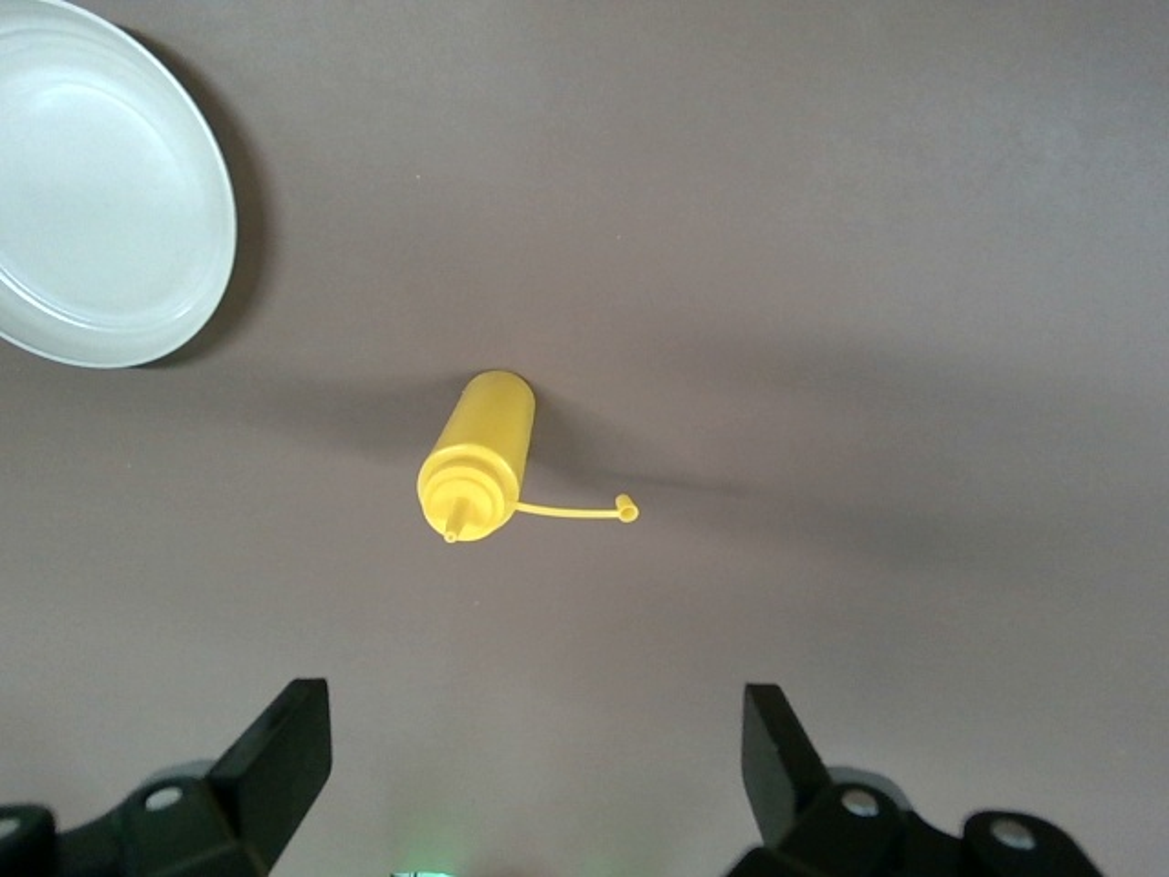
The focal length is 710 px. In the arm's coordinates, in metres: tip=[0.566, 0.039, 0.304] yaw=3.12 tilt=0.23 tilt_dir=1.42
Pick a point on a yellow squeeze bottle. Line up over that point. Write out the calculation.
Yellow squeeze bottle: pixel (472, 470)
Spot straight below the gripper: (581, 375)
Gap right in the picture ≈ -0.045 m
Gap up in the picture ≈ -0.007 m
Picture right, in the arm's axes = (cos(yaw), sin(yaw)) = (cos(3.12), sin(3.12)) = (-1.000, 0.022)
Picture up, in the arm's axes = (-sin(yaw), cos(yaw)) = (-0.022, -1.000)
Move = gap right × picture right + gap up × picture up = -0.045 × (-1.000, 0.022) + (-0.007) × (-0.022, -1.000) = (0.045, 0.006) m
Target = tip + move = (0.566, 0.039) + (0.045, 0.006) = (0.611, 0.045) m
Length of the move = √(0.045² + 0.006²) = 0.045 m
Already lined up (within 0.02 m)? 0.045 ≥ 0.02, so no
